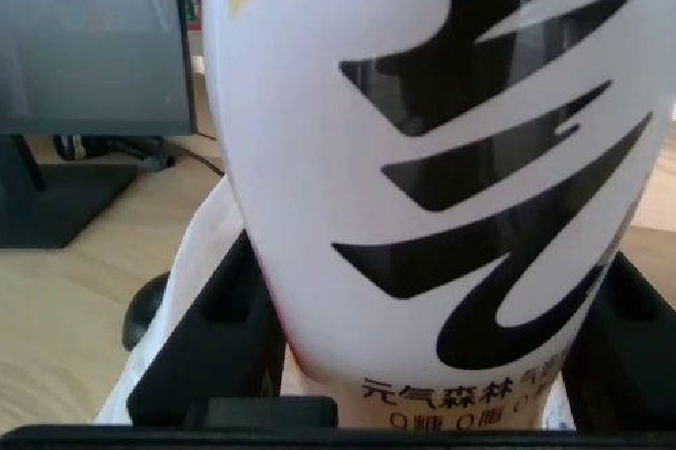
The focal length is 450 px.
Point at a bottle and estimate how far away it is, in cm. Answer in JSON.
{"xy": [436, 176], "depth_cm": 5.4}
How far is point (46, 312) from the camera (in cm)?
37.8
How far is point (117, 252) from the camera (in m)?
0.443
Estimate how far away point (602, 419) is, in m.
0.078
